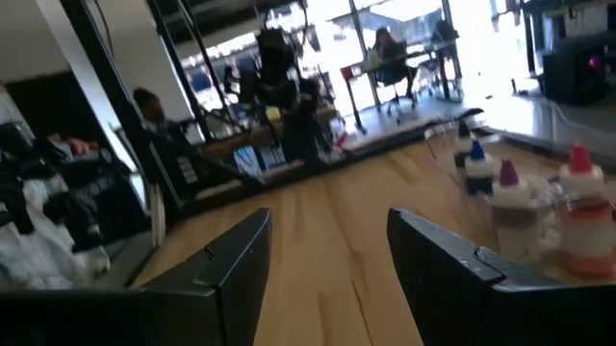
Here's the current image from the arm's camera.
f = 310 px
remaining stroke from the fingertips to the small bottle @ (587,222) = 5.4 inches
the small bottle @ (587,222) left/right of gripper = right
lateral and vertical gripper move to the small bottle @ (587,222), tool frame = right: 9.0 inches and down: 3.0 inches
